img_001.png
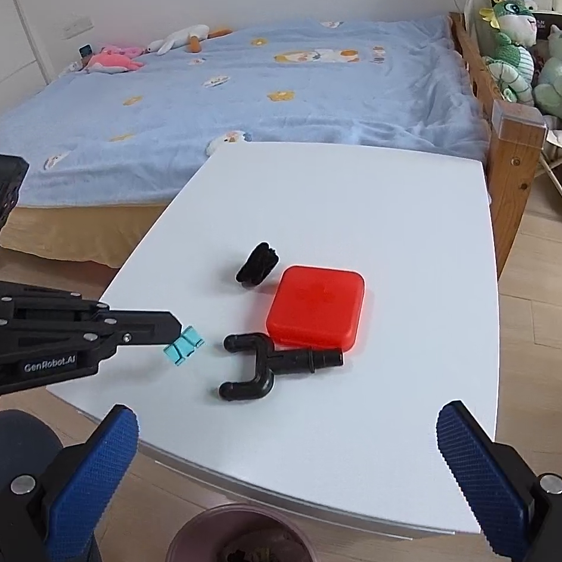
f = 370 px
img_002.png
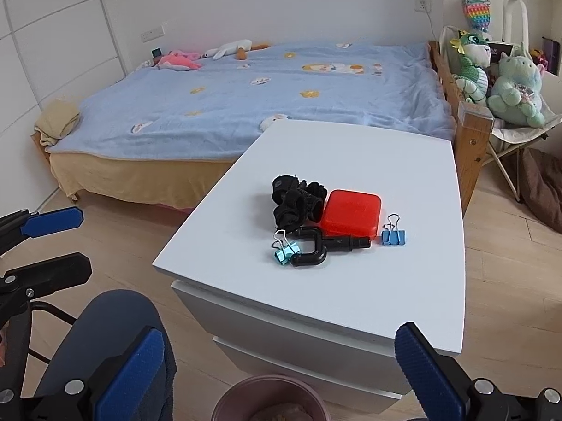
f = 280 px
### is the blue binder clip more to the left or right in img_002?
right

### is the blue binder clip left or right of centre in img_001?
left

